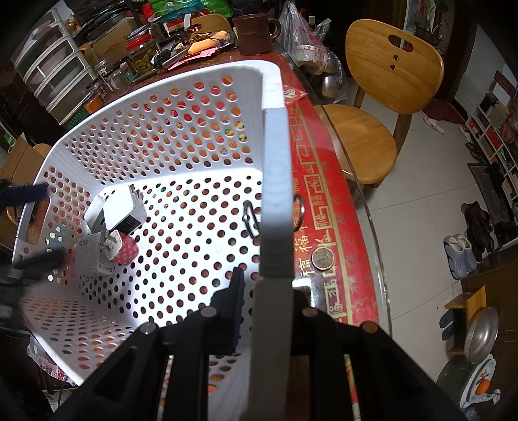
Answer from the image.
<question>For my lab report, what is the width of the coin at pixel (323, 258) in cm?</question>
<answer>approximately 2.2 centimeters</answer>
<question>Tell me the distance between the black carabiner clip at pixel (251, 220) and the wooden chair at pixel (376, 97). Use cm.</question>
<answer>approximately 84.2 centimeters</answer>
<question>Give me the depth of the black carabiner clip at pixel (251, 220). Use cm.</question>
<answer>approximately 20.0 centimeters</answer>
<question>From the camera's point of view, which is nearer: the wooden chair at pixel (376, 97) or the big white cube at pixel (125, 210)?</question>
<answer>the big white cube</answer>
